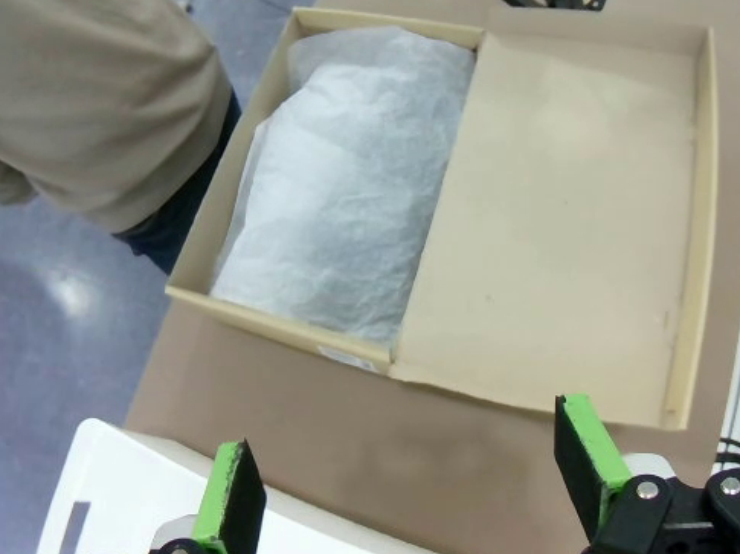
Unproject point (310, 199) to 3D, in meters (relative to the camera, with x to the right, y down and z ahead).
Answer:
(-0.053, -0.069, 0.489)

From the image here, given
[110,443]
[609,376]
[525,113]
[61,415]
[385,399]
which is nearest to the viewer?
[609,376]

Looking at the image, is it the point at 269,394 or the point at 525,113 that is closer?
the point at 525,113

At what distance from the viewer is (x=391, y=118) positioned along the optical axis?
506 mm

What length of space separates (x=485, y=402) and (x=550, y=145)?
24.3cm

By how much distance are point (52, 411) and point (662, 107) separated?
187.0cm

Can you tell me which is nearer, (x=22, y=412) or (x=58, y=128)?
(x=58, y=128)

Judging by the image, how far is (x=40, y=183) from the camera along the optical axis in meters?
0.62

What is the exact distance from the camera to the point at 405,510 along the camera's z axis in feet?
1.61

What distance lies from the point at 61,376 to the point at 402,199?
161.3 centimetres

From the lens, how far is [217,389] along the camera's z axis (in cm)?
55.4

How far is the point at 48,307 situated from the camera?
172.1 centimetres

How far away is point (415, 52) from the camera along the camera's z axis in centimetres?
50.1

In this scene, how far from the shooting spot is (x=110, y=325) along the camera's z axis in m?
1.66

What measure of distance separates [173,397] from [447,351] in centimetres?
31.1

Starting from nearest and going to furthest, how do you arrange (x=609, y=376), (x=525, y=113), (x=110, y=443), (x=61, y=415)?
1. (x=609, y=376)
2. (x=110, y=443)
3. (x=525, y=113)
4. (x=61, y=415)

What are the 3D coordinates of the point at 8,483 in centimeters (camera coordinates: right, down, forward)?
(-126.6, 74.2, 156.7)

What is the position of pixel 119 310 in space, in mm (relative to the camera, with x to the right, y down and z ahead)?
(-807, 114, 1666)

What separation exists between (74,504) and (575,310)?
452mm

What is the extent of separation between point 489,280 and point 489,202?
67mm

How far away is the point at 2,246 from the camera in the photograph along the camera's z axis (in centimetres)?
184.6

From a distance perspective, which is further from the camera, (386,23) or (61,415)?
(61,415)

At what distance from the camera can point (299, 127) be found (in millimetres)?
524
